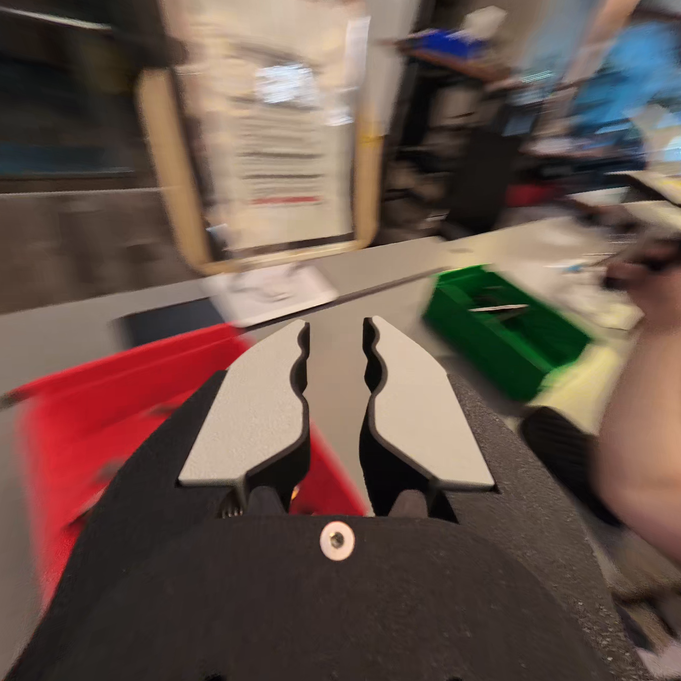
Query: For my depth test, please say which of the hub at [497, 308] and the point at [4, 589] is the farther object. Tell me briefly.
Result: The hub at [497, 308] sits farther back.
Query: Say the depth of the red bin at [110, 398]. Tell me briefly.
Result: Depth: 0.36 metres.
Query: the point at [30, 122] vs the grey bench at [51, 328], which is further away
Tell me briefly.
Result: Probably the point at [30, 122].
Query: What distance is the point at [49, 206] from the camera at? Tell me briefly.
Result: I'd say 1.86 metres.
Query: How far is it from the red bin at [110, 398] over to the grey bench at [51, 328]? Tell me briefly.
Result: 0.20 metres
Query: Say which is nearer to the lens: the point at [429, 103] or the point at [55, 170]. Tell me briefly.
Result: The nearer one is the point at [55, 170].
Query: Of the point at [48, 153] and the point at [173, 287], which has the smaller depth? Tell me briefly.
Result: Going with the point at [173, 287].
Query: how far is the hub at [497, 308] from the point at [30, 122] in real life
Tell me briefly.
Result: That's roughly 4.12 metres.
